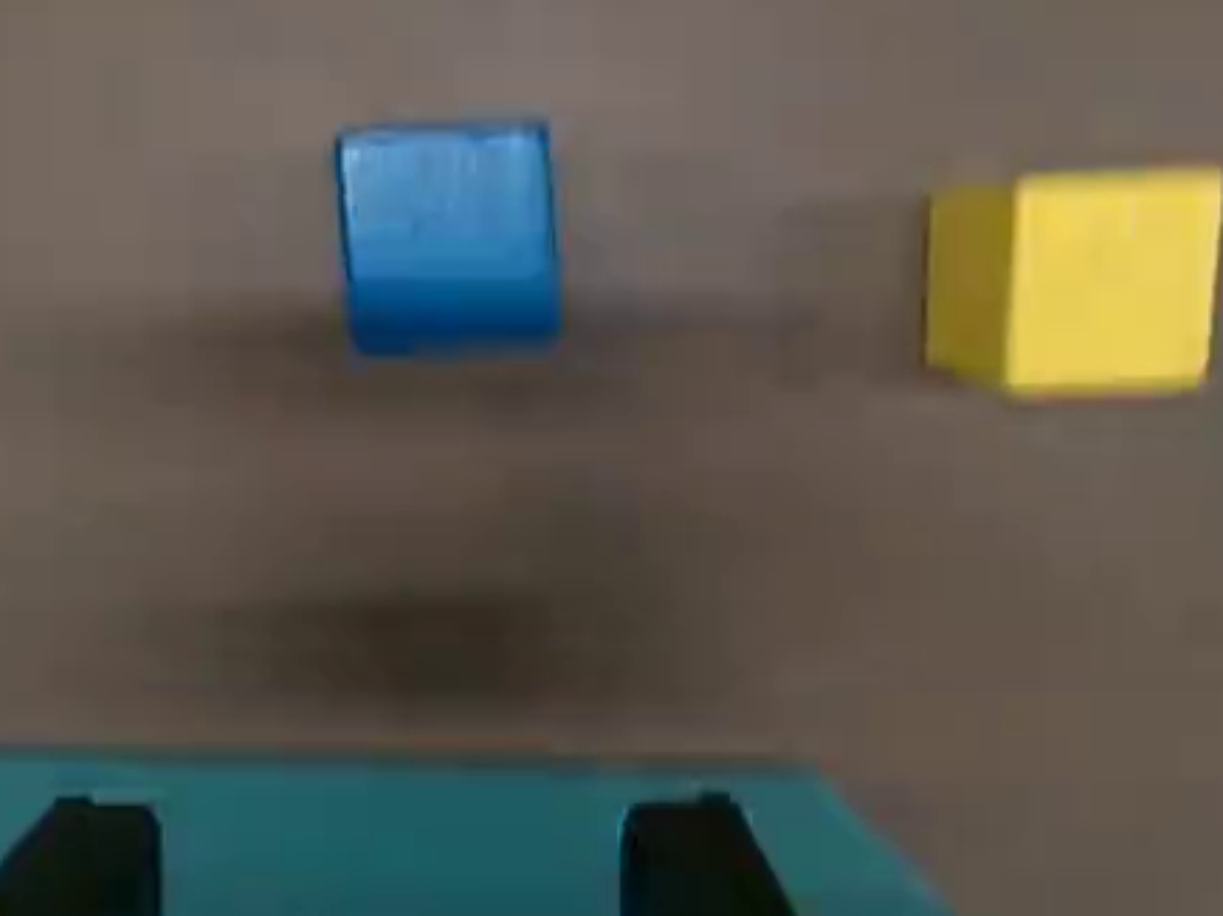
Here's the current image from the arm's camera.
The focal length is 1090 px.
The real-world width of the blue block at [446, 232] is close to 5.1 centimetres.
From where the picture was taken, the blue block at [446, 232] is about 24.9 centimetres away.
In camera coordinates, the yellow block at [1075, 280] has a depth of 25.4 centimetres.
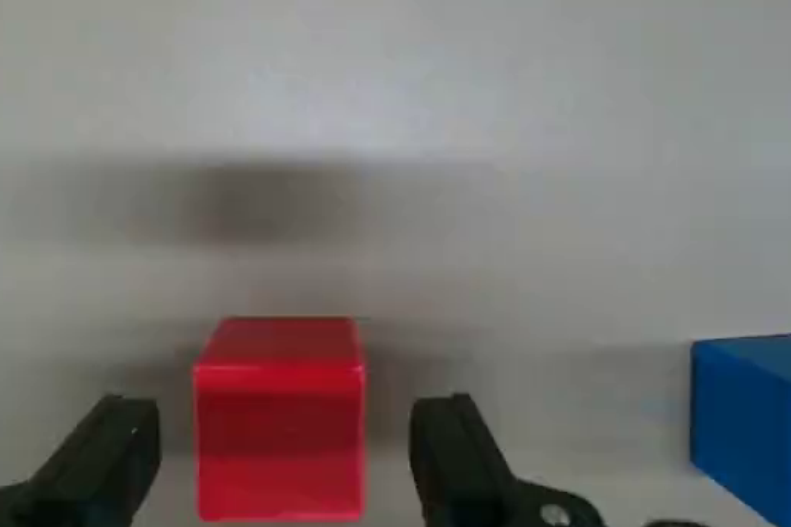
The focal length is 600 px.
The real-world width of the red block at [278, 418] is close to 4.9 centimetres.
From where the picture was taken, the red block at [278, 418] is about 17.0 centimetres away.
